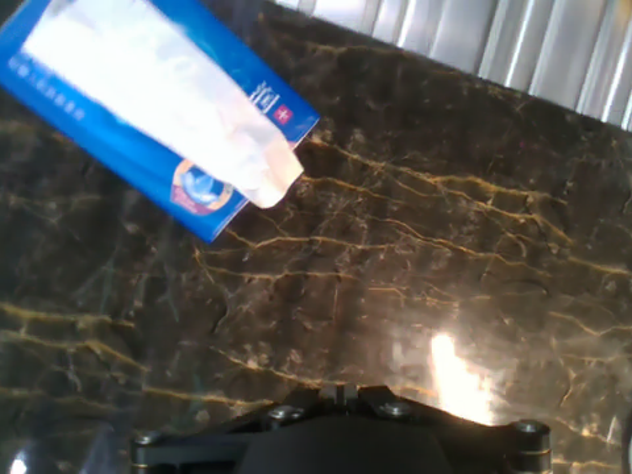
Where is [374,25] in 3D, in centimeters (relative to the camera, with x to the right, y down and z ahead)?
(3.2, -11.4, 32.1)

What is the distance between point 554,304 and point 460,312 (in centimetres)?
6.7

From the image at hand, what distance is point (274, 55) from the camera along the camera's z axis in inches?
12.29

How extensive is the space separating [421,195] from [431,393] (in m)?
0.128

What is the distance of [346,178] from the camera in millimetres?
334

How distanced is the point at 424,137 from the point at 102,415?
0.774ft

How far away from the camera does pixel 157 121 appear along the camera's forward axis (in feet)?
0.879

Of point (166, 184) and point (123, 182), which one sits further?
point (123, 182)

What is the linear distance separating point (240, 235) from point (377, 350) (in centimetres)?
11.1

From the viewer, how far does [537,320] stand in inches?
15.03

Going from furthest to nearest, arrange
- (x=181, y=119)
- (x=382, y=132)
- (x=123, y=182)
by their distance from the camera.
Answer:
1. (x=382, y=132)
2. (x=123, y=182)
3. (x=181, y=119)

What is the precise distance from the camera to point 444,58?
1.092 ft

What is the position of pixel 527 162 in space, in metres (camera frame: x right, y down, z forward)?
(0.129, -0.045, 0.356)

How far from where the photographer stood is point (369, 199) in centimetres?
34.0

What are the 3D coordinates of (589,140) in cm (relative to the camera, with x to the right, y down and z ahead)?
(17.0, -6.0, 36.2)

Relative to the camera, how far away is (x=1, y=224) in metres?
0.303

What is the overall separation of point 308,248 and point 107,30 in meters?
0.150

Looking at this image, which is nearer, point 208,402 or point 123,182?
point 123,182

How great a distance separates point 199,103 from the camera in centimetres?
26.4

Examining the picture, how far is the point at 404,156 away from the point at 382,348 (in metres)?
0.118

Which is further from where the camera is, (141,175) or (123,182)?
(123,182)

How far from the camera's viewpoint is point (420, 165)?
13.46 inches

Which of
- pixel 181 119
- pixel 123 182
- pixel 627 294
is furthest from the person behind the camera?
pixel 627 294
